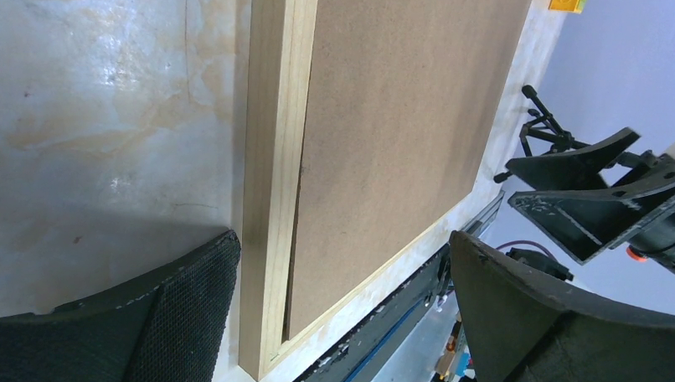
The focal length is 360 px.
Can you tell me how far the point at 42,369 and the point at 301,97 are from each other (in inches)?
4.10

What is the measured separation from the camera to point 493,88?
35.7 centimetres

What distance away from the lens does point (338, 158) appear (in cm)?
17.0

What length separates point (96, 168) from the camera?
0.10m

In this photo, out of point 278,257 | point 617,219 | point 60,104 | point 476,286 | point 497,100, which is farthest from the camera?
point 497,100

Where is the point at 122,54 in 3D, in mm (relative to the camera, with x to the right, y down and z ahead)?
(-55, -35, 92)

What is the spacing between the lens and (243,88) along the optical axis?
12.7 centimetres

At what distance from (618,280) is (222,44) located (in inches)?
36.13

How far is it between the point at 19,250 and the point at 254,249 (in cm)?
7.4

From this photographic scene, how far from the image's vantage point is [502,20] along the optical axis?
0.31 metres

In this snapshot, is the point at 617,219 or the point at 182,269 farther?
the point at 617,219

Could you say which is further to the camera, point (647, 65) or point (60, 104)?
point (647, 65)

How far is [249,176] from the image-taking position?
0.14m

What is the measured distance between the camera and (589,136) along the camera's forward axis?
0.72m

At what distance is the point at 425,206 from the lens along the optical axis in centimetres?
30.7

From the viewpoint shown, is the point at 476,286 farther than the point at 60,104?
Yes

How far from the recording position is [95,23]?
0.279 ft

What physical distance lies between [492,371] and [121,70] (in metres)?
0.13

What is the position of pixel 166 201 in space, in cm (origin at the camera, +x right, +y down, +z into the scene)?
(-5.6, 0.3, 11.8)

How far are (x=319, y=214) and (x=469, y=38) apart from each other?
18.0 cm

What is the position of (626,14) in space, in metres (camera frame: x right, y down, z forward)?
(0.528, -0.321, 0.646)

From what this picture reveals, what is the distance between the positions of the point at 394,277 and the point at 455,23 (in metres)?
0.24

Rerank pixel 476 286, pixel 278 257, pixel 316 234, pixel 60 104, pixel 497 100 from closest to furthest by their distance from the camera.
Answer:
1. pixel 60 104
2. pixel 476 286
3. pixel 278 257
4. pixel 316 234
5. pixel 497 100
